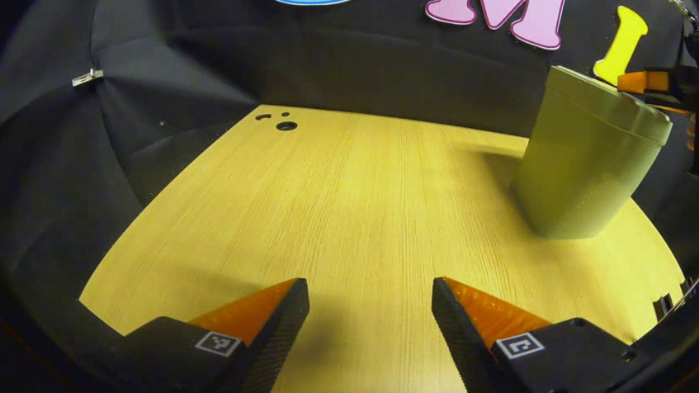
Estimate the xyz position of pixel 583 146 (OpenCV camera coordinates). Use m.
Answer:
(0.312, -0.065, 0.244)

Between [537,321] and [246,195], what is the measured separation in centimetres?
43.6

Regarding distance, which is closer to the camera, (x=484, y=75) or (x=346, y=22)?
(x=346, y=22)

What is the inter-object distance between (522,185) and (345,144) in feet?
1.291

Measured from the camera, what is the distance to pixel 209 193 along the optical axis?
1.384 ft

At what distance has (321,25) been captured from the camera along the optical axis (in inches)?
19.00

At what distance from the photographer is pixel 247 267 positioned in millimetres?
314

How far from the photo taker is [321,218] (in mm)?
397

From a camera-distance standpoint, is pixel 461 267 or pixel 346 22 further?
pixel 346 22

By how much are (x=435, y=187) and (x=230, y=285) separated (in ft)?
1.264

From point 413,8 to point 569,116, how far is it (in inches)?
16.17

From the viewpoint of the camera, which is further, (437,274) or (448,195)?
(448,195)

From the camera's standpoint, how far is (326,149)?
1.851 ft

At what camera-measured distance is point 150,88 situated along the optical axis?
533 millimetres

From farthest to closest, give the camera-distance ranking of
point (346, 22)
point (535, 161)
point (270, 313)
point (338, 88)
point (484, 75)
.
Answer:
point (338, 88)
point (484, 75)
point (346, 22)
point (535, 161)
point (270, 313)

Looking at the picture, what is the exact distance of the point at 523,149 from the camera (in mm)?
610

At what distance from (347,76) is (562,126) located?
0.506 m

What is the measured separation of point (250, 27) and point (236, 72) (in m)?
0.159

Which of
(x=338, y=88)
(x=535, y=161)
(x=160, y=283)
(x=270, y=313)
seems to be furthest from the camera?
(x=338, y=88)

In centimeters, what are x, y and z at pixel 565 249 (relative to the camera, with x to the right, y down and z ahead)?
(36.9, 12.0, 33.8)

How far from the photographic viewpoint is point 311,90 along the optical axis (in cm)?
65.0

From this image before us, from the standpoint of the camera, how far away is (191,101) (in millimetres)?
633

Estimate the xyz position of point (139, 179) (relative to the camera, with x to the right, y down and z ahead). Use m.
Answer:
(-0.641, -0.034, 0.616)
